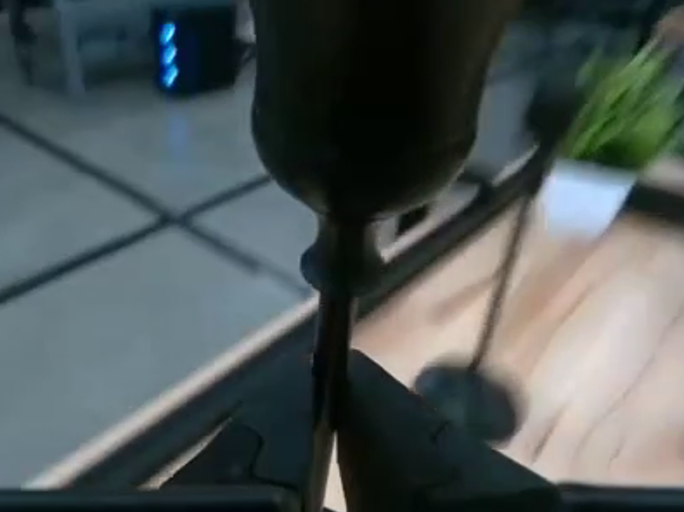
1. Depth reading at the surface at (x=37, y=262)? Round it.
74 inches
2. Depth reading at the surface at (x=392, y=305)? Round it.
18 inches
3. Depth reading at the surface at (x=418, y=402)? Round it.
3 inches
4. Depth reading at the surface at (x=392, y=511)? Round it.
3 inches
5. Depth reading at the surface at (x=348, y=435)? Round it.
3 inches
